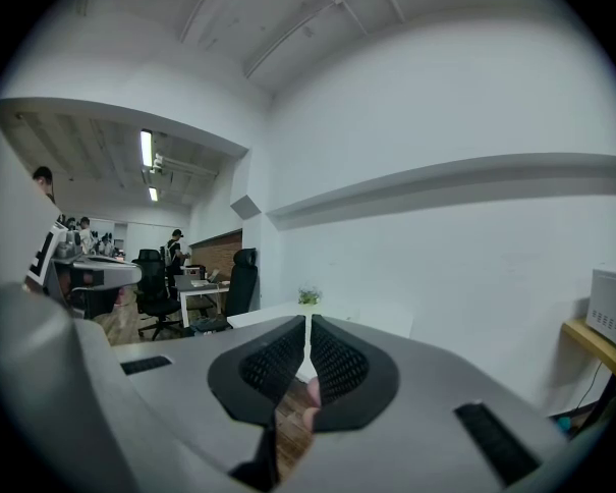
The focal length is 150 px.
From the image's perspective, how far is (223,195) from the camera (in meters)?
2.48

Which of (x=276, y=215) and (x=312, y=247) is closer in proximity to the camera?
(x=312, y=247)

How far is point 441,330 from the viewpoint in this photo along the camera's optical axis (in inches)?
22.24

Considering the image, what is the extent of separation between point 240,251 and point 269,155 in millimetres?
998

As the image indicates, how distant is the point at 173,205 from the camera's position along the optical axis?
15.699ft

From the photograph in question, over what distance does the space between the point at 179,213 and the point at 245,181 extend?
5.81 m

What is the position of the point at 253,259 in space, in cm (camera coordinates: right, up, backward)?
(-50.5, -11.9, -137.3)

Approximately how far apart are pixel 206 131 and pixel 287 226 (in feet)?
3.81

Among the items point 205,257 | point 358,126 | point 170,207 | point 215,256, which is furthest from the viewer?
point 170,207

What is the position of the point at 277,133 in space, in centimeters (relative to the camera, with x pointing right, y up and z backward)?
(-32.0, 115.3, -134.7)

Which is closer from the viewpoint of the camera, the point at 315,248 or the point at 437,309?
the point at 437,309

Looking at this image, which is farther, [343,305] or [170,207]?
[170,207]

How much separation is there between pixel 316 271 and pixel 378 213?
0.59 metres

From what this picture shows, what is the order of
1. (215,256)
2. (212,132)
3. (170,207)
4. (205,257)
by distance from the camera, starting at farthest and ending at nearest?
1. (170,207)
2. (205,257)
3. (215,256)
4. (212,132)

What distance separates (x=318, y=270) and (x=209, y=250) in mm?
3381

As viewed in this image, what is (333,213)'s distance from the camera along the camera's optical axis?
3.449 ft

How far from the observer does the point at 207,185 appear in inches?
146.73

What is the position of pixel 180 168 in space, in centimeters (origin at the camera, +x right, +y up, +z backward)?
(-306.8, 183.2, -283.1)

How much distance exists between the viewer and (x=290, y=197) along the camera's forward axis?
1120 mm

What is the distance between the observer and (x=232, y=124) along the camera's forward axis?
3.941 ft

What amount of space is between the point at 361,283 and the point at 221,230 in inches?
91.95

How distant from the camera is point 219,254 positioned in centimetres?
281.9

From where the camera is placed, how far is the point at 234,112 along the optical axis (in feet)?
3.95
